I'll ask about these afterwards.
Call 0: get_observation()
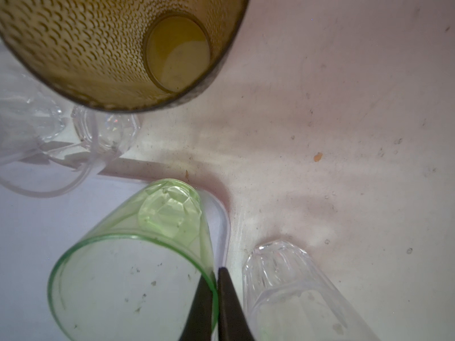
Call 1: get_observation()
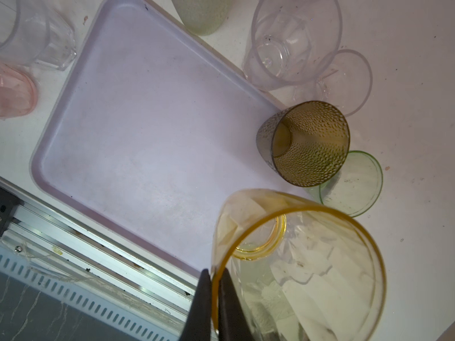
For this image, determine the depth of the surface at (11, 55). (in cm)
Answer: 16 cm
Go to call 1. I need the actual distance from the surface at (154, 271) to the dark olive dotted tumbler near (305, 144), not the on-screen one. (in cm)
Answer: 29 cm
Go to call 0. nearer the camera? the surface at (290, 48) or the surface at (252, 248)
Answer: the surface at (290, 48)
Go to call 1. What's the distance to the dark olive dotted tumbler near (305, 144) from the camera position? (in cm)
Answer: 26 cm
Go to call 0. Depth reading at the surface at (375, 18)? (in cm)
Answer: 14 cm
